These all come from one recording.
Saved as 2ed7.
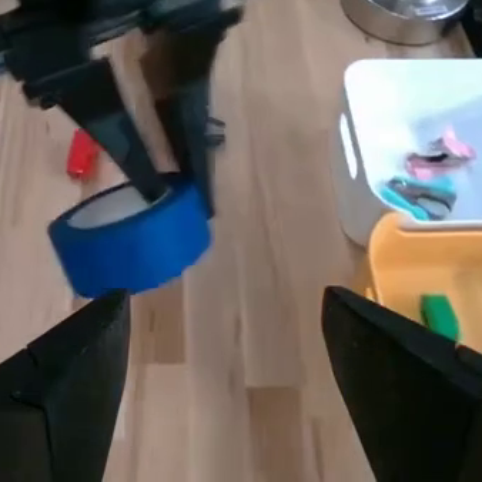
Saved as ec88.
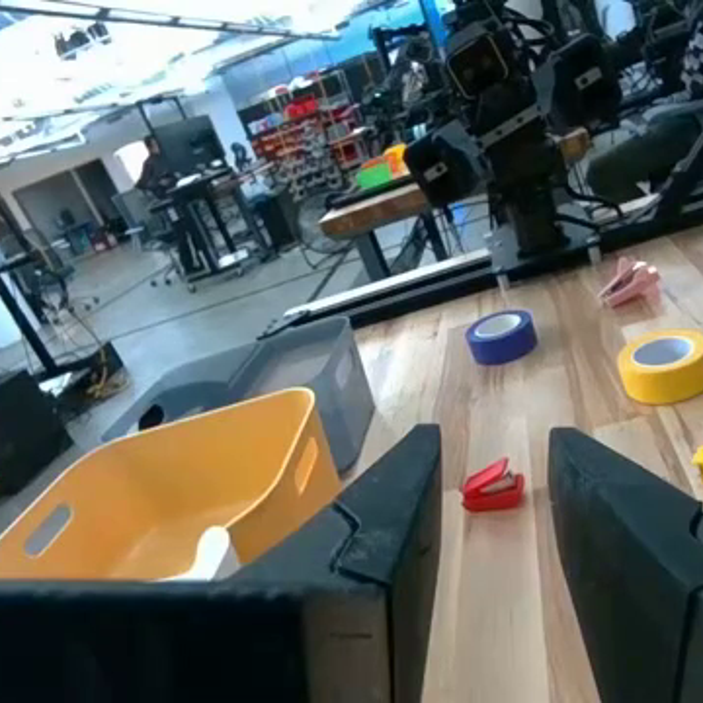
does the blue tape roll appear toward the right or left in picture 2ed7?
Left
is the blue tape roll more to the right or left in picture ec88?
Right
